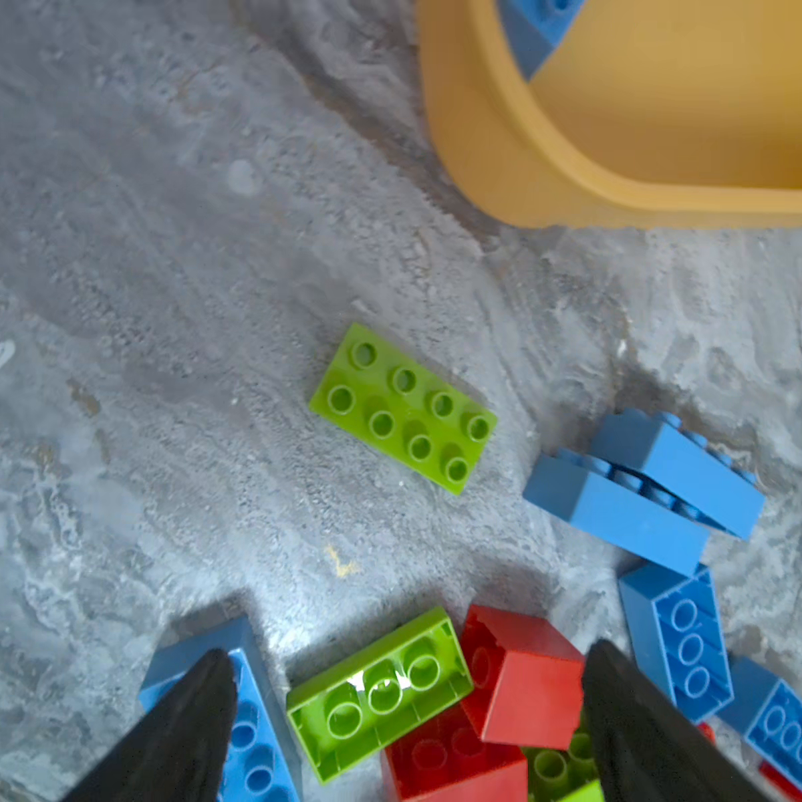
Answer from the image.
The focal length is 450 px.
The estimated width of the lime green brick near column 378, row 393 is 31 mm.
